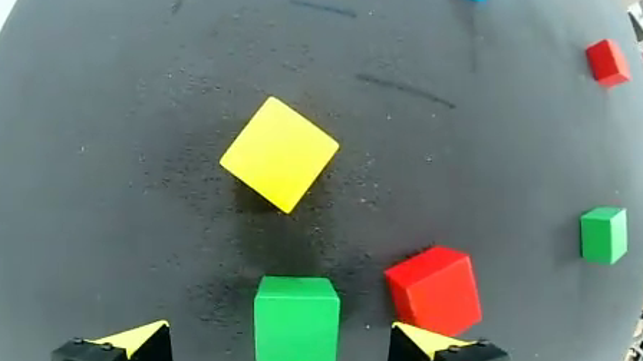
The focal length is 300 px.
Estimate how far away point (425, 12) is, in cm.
12.3
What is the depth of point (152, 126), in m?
0.129
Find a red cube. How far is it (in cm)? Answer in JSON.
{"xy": [432, 285], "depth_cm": 10.0}
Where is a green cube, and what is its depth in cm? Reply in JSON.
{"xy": [296, 310], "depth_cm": 10.2}
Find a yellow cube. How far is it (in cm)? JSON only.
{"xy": [280, 152], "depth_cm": 10.0}
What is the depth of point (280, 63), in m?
0.126
